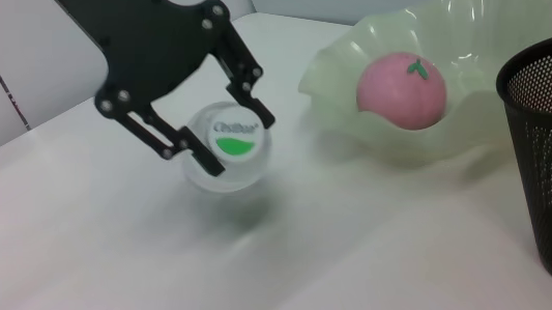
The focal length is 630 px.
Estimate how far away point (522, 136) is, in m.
0.288
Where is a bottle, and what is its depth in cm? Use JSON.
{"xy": [231, 150], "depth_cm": 38.8}
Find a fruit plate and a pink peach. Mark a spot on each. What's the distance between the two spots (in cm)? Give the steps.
Fruit plate: at (474, 64), depth ≈ 53.7 cm
Pink peach: at (402, 88), depth ≈ 45.4 cm
Offset in the image plane ≈ 8.0 cm
Depth offset = 53.7 − 45.4 = 8.3 cm
Total distance = √(offset in the image plane² + depth offset²) = √(8.0² + 8.3²) = 11.5 cm
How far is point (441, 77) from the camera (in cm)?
47.4
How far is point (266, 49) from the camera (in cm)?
76.6
